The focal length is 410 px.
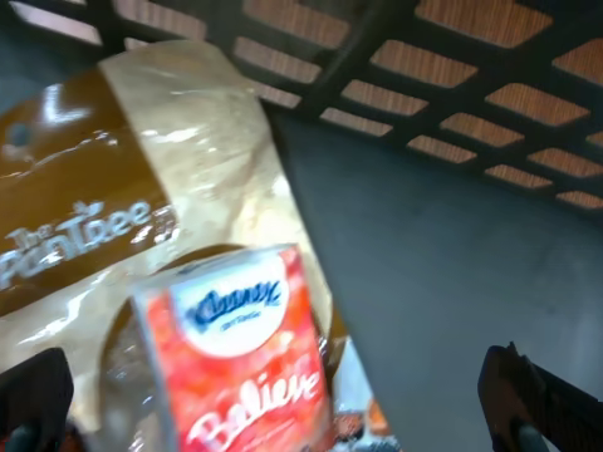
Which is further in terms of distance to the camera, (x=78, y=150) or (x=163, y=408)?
(x=78, y=150)

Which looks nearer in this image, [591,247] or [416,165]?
[416,165]

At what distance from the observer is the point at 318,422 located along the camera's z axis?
0.438ft

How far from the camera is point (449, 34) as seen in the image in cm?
9.7

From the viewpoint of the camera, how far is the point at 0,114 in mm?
146

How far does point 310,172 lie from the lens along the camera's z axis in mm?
175

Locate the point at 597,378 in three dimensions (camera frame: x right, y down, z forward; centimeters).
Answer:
(14.1, 7.3, 20.2)

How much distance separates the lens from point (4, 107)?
147 mm

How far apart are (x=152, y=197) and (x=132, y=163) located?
0.044 feet

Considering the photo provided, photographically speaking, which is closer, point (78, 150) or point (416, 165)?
point (78, 150)

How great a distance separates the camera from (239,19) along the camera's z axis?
108 mm

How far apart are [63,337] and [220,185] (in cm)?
7.2

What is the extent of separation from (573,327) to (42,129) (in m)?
0.246

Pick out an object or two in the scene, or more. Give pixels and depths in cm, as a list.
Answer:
- brown Pantree bag (88, 214): 13.2 cm
- red Kleenex tissue pack (238, 353): 11.7 cm

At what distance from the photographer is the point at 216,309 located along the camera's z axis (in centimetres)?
11.4

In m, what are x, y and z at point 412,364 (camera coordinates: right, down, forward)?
(0.050, 0.063, 0.189)

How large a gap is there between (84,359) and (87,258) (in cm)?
3.3

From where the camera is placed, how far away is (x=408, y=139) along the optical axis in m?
0.159
